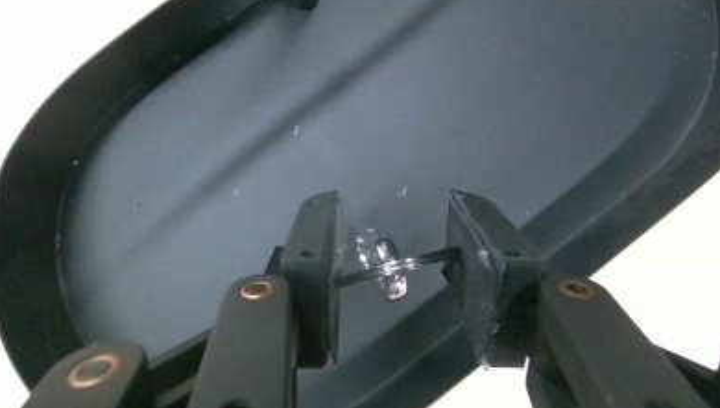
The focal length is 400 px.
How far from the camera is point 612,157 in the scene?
0.541 feet

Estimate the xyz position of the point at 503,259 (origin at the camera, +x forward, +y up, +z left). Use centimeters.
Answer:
(7.6, -1.0, -2.7)

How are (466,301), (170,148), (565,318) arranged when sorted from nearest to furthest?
1. (565,318)
2. (466,301)
3. (170,148)

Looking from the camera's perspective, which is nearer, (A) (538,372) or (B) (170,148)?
(A) (538,372)

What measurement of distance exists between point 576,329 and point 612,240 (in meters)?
0.104

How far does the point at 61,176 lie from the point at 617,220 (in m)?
0.213

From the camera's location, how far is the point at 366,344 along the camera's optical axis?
0.517 ft

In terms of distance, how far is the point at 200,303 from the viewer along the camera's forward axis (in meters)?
0.154

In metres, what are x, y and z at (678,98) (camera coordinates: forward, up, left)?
(0.167, 0.044, -0.134)

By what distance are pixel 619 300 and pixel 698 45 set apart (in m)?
0.113

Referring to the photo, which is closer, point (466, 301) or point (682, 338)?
point (466, 301)

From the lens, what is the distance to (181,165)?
0.153 m

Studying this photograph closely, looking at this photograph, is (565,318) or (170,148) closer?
(565,318)

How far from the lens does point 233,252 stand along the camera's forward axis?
0.155 metres

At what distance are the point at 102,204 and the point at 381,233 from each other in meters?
0.107

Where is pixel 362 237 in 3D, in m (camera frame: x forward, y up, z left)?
(0.157, -0.013, -0.001)

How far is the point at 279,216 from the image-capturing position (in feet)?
0.511

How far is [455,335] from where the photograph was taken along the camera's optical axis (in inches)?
6.23

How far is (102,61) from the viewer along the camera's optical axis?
0.438 ft

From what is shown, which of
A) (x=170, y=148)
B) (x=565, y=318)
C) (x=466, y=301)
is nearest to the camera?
(x=565, y=318)

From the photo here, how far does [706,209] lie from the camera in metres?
0.169

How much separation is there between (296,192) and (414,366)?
8.2 cm

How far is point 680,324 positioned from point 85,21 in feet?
0.879
